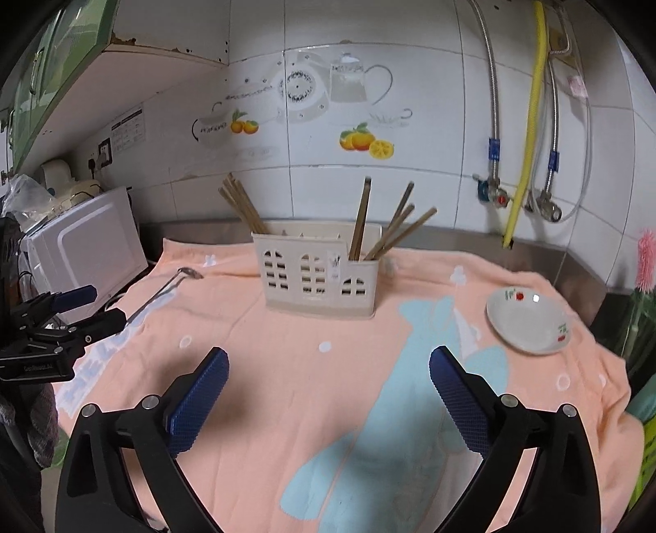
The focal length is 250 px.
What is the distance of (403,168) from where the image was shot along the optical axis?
415mm

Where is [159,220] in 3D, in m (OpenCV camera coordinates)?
(-0.471, -0.164, 0.581)

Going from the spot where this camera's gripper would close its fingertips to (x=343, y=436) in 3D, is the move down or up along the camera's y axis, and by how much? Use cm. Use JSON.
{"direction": "down", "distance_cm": 13.9}

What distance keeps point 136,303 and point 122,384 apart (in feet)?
0.699

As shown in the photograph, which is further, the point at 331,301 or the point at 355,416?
the point at 331,301

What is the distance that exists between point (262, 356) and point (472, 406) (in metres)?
0.320

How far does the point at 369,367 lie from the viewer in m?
0.328

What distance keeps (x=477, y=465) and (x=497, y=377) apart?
141 mm

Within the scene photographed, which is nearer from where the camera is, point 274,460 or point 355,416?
point 274,460

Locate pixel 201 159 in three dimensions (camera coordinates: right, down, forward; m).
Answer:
(-0.283, -0.269, 0.471)

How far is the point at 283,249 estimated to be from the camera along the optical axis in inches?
14.40

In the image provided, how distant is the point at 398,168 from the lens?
0.419 m

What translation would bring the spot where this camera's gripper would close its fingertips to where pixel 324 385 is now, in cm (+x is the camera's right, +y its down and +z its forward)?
(-0.5, 10.0, 17.6)

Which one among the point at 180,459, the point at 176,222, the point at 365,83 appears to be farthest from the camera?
the point at 176,222

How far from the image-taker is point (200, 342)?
0.364 metres

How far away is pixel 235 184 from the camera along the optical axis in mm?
295

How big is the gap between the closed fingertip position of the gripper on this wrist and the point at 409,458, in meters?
0.196

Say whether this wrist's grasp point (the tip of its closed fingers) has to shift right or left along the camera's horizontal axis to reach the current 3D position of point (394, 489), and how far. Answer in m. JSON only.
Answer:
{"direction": "right", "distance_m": 0.066}

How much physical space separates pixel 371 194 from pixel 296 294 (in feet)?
0.767

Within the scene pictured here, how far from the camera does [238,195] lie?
308 millimetres

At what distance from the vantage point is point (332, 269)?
369 mm

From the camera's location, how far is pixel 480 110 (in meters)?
0.316

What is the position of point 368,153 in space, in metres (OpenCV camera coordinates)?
(0.074, -0.228, 0.413)

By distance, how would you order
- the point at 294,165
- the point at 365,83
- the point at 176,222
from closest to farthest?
the point at 365,83 → the point at 294,165 → the point at 176,222

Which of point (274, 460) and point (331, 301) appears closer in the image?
point (274, 460)

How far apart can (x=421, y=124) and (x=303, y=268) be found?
1.076 feet

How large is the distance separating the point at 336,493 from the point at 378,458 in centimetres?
5.9
